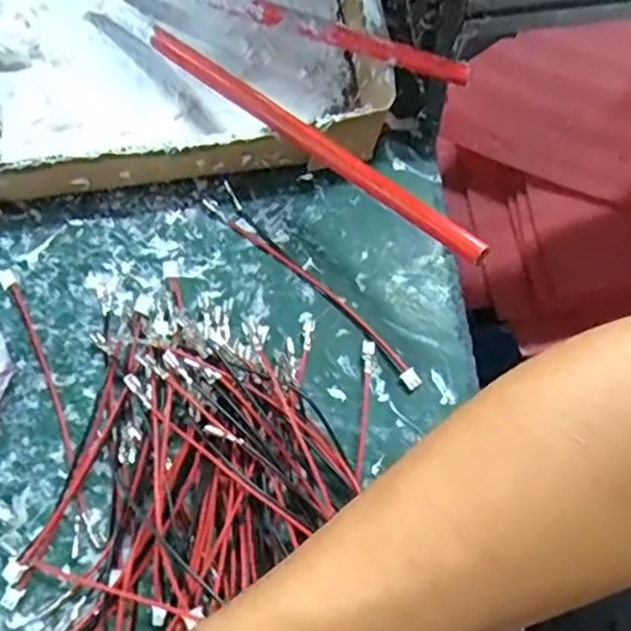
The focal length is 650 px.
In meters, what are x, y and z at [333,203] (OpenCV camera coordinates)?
(0.009, -0.056, 0.325)

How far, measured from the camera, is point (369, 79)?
329mm

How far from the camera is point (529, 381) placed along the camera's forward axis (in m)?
0.195

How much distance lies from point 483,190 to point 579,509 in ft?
2.384

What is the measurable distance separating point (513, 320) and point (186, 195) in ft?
2.030

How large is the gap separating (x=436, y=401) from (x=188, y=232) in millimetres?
144

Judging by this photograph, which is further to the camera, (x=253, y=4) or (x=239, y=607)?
(x=253, y=4)

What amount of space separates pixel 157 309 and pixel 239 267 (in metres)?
0.043

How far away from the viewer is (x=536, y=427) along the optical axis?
0.616ft

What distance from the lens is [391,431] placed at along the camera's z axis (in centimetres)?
28.7

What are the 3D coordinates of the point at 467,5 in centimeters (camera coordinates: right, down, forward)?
(9.4, -19.1, 40.3)

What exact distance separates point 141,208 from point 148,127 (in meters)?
0.046

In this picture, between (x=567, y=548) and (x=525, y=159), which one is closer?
(x=567, y=548)

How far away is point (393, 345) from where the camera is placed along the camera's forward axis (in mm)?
300

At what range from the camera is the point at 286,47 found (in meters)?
0.350

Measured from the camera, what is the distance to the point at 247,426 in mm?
272

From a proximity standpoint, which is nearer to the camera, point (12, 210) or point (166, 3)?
point (12, 210)

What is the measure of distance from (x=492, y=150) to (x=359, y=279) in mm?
613

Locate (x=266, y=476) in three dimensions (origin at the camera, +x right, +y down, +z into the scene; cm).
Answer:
(-2.0, 6.6, 27.0)

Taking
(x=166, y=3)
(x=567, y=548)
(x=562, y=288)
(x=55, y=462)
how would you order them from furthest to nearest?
(x=562, y=288)
(x=166, y=3)
(x=55, y=462)
(x=567, y=548)

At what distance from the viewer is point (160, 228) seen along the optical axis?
0.323 meters

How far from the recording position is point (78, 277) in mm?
315

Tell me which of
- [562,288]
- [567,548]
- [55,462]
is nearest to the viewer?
[567,548]
